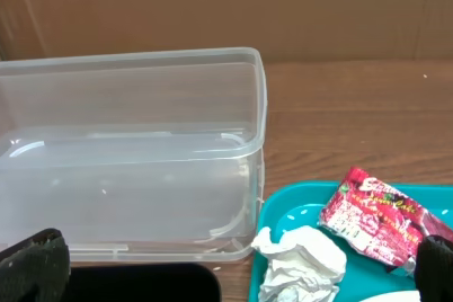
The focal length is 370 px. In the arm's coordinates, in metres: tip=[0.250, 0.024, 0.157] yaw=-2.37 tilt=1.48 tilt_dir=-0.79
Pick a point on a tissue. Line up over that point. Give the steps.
Tissue: at (301, 268)
Going straight down, the gripper lands: below the image
Gap right in the image: about 0.032 m
Gap up in the image: about 0.090 m
Image right, in the arm's axes = (cos(yaw), sin(yaw)) = (cos(-2.37), sin(-2.37)) = (-0.717, -0.697)
Image up, in the arm's axes = (-sin(yaw), cos(yaw)) = (0.697, -0.717)
Move = gap right * image right + gap up * image up = 0.032 * (-0.717, -0.697) + 0.090 * (0.697, -0.717) = (0.040, -0.087) m
Goal = tip + move = (0.250, 0.024) + (0.040, -0.087) = (0.290, -0.063) m
Distance to move = sqrt(0.040^2 + (-0.087)^2) = 0.096 m
Already lined up (within 0.02 m)? 0.096 >= 0.02, so no
